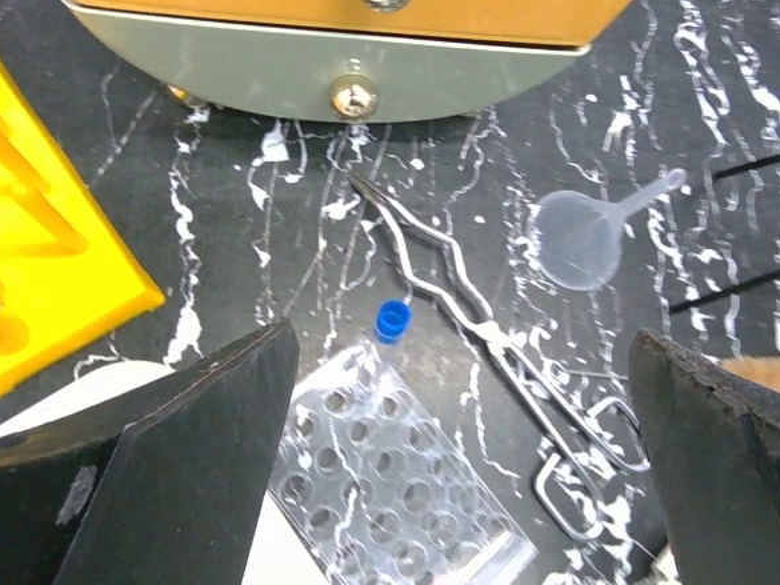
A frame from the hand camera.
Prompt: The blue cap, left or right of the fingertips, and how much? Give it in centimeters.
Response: 3.8 cm left.

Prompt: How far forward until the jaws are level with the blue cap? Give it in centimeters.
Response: Roughly 9.7 cm.

